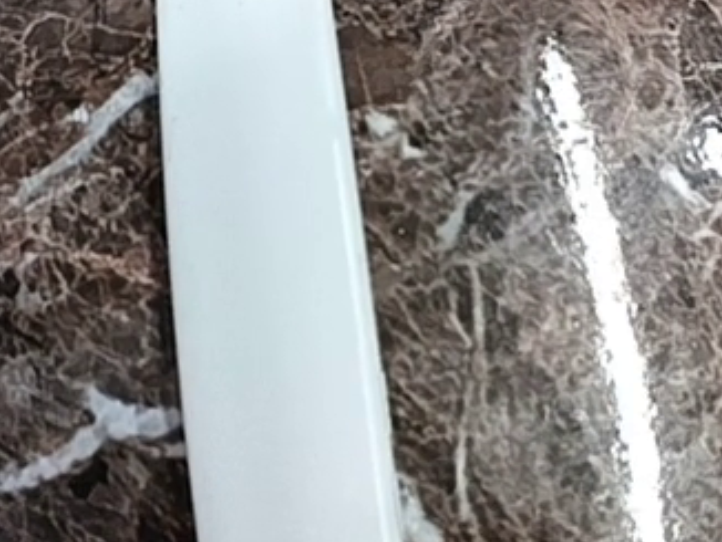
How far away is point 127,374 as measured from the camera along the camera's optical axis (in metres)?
0.129

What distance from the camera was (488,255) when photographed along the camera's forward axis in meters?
0.130

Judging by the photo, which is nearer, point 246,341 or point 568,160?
point 246,341

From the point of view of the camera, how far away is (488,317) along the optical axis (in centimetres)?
12.8

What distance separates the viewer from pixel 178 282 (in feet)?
0.351

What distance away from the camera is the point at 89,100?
0.456 ft

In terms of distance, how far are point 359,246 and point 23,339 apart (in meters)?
0.069

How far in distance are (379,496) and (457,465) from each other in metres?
0.028

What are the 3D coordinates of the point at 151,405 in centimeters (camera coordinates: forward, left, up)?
(12.8, 3.6, -2.4)

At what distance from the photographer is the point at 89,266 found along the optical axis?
13.3cm

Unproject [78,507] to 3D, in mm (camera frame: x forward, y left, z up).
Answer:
(125, 50, -43)

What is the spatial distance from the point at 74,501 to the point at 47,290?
0.039m

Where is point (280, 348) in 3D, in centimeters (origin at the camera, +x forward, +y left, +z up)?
(10.4, 1.1, -1.1)

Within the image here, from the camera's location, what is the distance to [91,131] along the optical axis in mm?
138

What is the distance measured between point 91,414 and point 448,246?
7.0cm

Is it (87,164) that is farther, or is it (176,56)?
(87,164)

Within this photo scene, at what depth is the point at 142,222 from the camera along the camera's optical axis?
134 mm

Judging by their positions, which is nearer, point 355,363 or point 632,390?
point 355,363

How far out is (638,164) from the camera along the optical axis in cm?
13.2

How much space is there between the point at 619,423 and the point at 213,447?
68 millimetres

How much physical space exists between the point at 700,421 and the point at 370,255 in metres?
0.066
